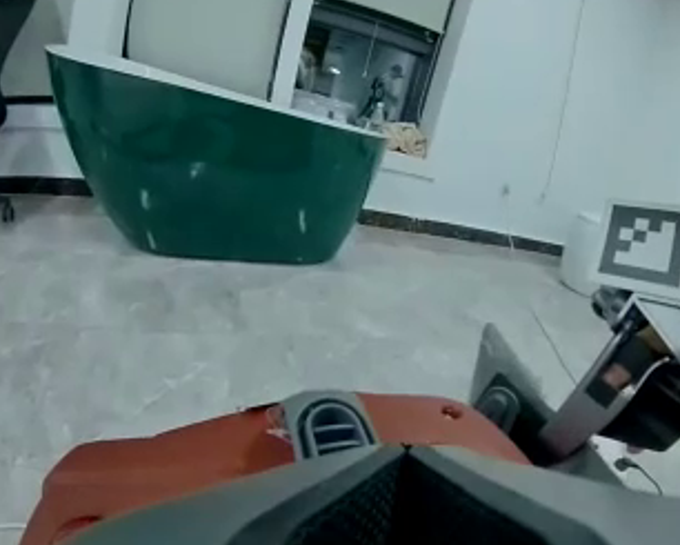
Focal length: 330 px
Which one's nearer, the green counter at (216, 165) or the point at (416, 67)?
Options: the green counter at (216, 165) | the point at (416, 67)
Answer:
the green counter at (216, 165)
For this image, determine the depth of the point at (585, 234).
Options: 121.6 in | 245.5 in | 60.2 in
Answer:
60.2 in
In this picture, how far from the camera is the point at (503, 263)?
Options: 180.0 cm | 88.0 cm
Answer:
180.0 cm
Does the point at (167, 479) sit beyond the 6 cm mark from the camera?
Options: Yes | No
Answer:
Yes
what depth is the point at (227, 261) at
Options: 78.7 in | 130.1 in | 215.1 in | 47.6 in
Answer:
47.6 in
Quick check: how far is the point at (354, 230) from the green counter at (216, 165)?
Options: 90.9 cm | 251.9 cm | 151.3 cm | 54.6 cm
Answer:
90.9 cm
